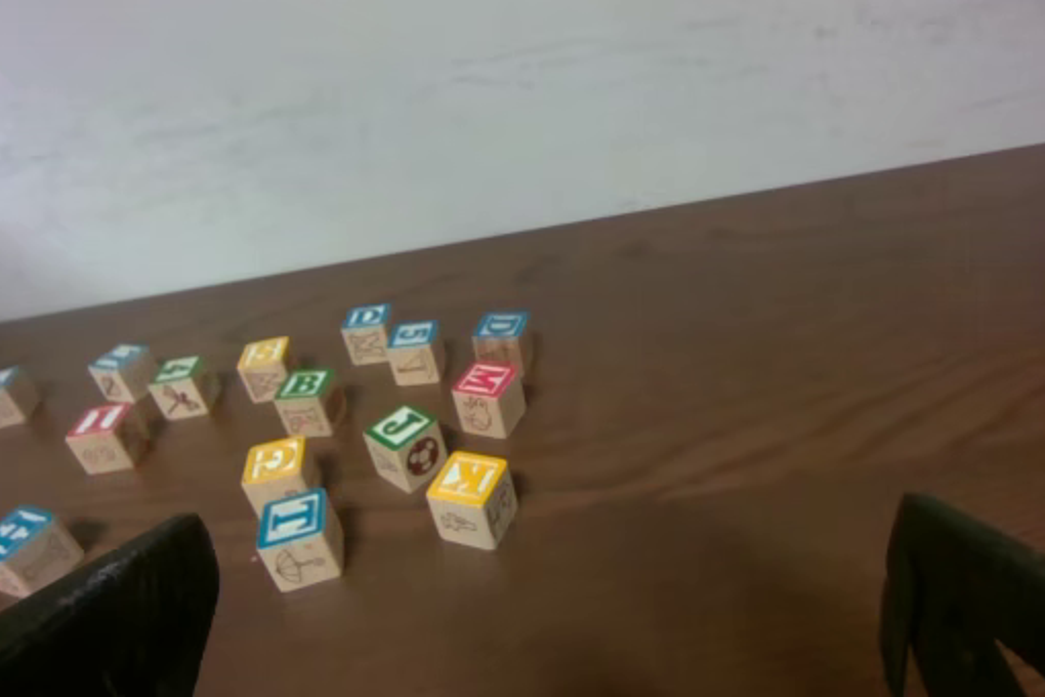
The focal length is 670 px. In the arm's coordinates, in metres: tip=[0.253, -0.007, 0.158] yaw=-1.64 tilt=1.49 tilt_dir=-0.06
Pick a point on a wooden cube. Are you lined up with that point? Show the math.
Wooden cube: pixel (300, 542)
Going straight down, the gripper lands: below the picture
Offset right in the picture ≈ -0.128 m
Offset up in the picture ≈ 0.143 m
Picture right, in the arm's axes = (cos(yaw), sin(yaw)) = (cos(-1.64), sin(-1.64)) = (-0.069, -0.998)
Picture up, in the arm's axes = (-sin(yaw), cos(yaw)) = (0.998, -0.069)
Move = offset right × picture right + offset up × picture up = -0.128 × (-0.069, -0.998) + 0.143 × (0.998, -0.069) = (0.152, 0.118) m
New position = tip + move = (0.253, -0.007) + (0.152, 0.118) = (0.405, 0.111) m
Distance to move = √(0.152² + 0.118²) = 0.192 m
Lined up (within 0.02 m)? 0.192 ≥ 0.02, so no
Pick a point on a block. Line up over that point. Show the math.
Block: pixel (472, 490)
Going straight down, the gripper lands: below the picture
Offset right in the picture ≈ -0.051 m
Offset up in the picture ≈ 0.161 m
Picture right, in the arm's axes = (cos(yaw), sin(yaw)) = (cos(-1.64), sin(-1.64)) = (-0.069, -0.998)
Picture up, in the arm's axes = (-sin(yaw), cos(yaw)) = (0.998, -0.069)
Move = offset right × picture right + offset up × picture up = -0.051 × (-0.069, -0.998) + 0.161 × (0.998, -0.069) = (0.164, 0.040) m
New position = tip + move = (0.253, -0.007) + (0.164, 0.040) = (0.417, 0.033) m
Distance to move = √(0.164² + 0.040²) = 0.169 m
Lined up already (within 0.02 m)? 0.169 ≥ 0.02, so no
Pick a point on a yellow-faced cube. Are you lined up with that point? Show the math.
Yellow-faced cube: pixel (281, 472)
Going straight down, the gripper lands: below the picture
Offset right in the picture ≈ -0.151 m
Offset up in the picture ≈ 0.188 m
Picture right, in the arm's axes = (cos(yaw), sin(yaw)) = (cos(-1.64), sin(-1.64)) = (-0.069, -0.998)
Picture up, in the arm's axes = (-sin(yaw), cos(yaw)) = (0.998, -0.069)
Move = offset right × picture right + offset up × picture up = -0.151 × (-0.069, -0.998) + 0.188 × (0.998, -0.069) = (0.198, 0.138) m
New position = tip + move = (0.253, -0.007) + (0.198, 0.138) = (0.451, 0.131) m
Distance to move = √(0.198² + 0.138²) = 0.241 m
Lined up (within 0.02 m)? 0.241 ≥ 0.02, so no
